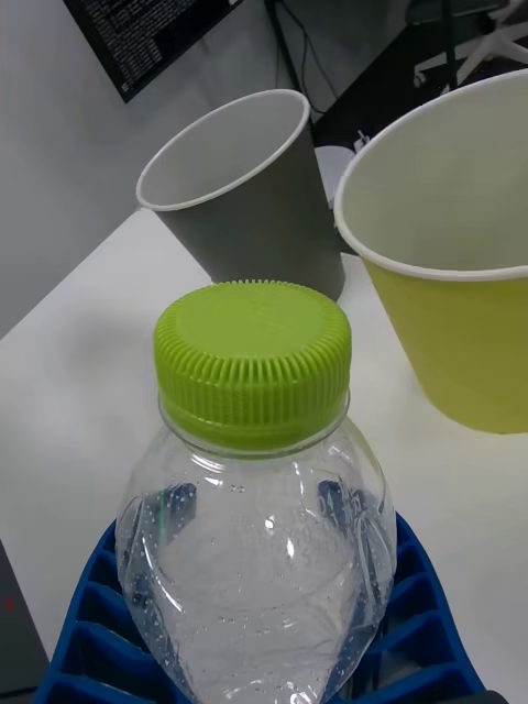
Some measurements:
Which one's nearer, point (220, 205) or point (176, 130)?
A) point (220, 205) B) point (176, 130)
A
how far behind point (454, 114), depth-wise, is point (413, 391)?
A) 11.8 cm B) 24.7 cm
A
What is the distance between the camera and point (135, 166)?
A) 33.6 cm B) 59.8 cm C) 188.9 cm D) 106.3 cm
C
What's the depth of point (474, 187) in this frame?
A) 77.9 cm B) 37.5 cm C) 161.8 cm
B
